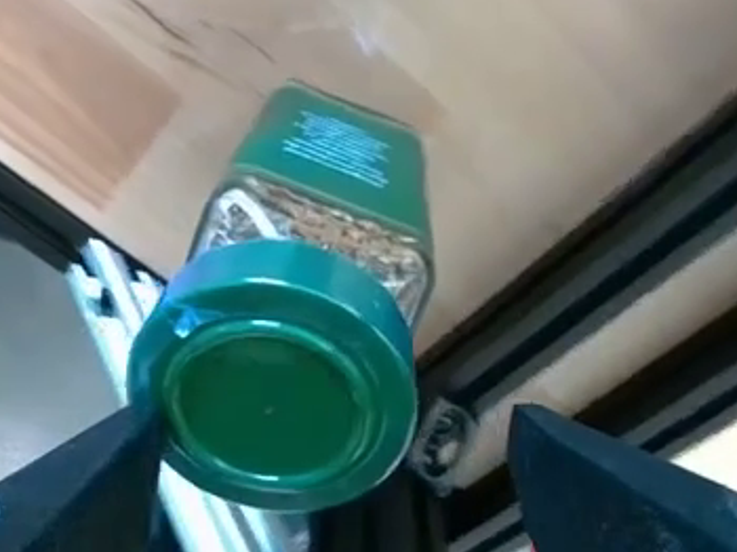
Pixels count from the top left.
### Does the black frame rail at x=599, y=293 fail to be farther from the camera than the green-lidded spice jar at x=272, y=397?
no

### After mirroring the image left-to-right, which would appear higher, the green-lidded spice jar at x=272, y=397 or the black frame rail at x=599, y=293?
the black frame rail

### Suppose the gripper grabbed at its current spot and missed the black frame rail at x=599, y=293; from the camera's view, was the miss to the right or left of the black frame rail at x=599, y=293?
left

### If a tool sweeps the green-lidded spice jar at x=272, y=397 rightward in the camera image, does the green-lidded spice jar at x=272, y=397 get closer to the black frame rail at x=599, y=293?
yes

### If a function returns true when its first argument is nearer the camera, does `check(the green-lidded spice jar at x=272, y=397, the black frame rail at x=599, y=293)` return true?
yes

